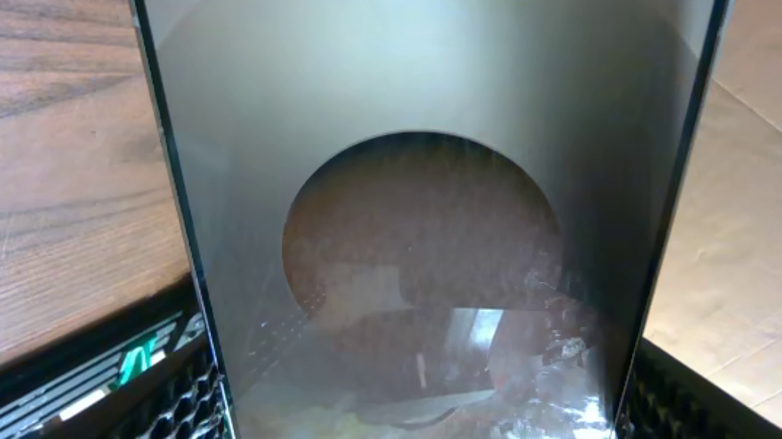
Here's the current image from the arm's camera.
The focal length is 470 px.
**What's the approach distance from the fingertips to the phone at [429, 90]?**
0.006 m.

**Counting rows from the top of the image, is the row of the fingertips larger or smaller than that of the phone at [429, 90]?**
Larger.

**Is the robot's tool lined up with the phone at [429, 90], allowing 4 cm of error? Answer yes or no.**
No.

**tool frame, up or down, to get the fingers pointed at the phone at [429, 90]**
Up.

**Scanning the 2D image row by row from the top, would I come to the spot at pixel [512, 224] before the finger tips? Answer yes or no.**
Yes.

